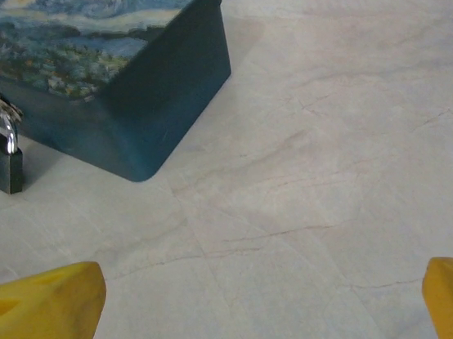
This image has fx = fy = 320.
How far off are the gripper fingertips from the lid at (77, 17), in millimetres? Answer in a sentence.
The straight-line distance between the gripper tips and the lid at (77, 17) is 187mm.
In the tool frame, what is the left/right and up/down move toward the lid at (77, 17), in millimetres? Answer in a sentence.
Aligning the claw with the lid at (77, 17) in the gripper frame takes 109mm left and 63mm up.
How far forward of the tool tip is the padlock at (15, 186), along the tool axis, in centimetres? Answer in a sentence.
Along where the gripper points, the separation between its tips and the padlock at (15, 186) is 10.5cm.
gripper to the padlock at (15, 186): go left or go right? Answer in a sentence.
To grasp the padlock at (15, 186), the jaws have to slide left.
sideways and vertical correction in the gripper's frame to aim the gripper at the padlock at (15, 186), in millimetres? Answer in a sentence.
To line the gripper up with the padlock at (15, 186) in its own frame, it should move 157mm left and 34mm down.
